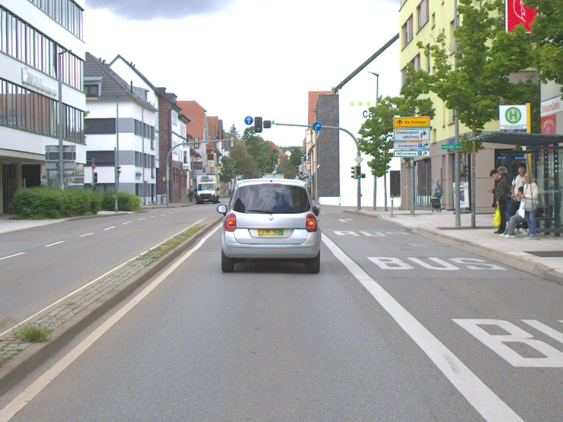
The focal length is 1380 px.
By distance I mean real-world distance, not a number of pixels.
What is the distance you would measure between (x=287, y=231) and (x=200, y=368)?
10.7m

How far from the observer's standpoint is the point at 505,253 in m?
27.5

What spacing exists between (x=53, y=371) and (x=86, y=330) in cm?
245

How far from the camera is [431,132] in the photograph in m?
59.6

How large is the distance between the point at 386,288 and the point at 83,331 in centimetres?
758

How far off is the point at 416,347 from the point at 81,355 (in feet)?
10.2

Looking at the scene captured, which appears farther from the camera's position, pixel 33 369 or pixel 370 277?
pixel 370 277

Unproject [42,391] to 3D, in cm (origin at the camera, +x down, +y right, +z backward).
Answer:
(129, -171, -990)

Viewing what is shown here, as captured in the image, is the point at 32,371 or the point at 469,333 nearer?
the point at 32,371

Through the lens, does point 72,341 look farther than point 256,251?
No

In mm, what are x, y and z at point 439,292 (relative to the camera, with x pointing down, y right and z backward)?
(1137, 2213, -19320)

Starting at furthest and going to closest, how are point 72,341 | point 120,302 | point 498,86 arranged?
point 498,86 > point 120,302 > point 72,341

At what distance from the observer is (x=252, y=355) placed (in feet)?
39.8

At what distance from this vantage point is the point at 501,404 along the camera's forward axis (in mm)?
9540

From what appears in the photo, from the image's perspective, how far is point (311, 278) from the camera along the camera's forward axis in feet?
70.8

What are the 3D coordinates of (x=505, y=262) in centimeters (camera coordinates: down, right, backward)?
(98, 429, -2634)

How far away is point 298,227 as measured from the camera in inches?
867

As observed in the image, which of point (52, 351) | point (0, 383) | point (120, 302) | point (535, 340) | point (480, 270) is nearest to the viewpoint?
point (0, 383)

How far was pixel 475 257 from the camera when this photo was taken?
91.9ft

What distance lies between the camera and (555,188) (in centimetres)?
3410

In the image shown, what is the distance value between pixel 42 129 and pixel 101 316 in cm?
6411

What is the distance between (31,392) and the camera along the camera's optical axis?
9831 millimetres

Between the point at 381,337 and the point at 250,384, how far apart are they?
3.41m
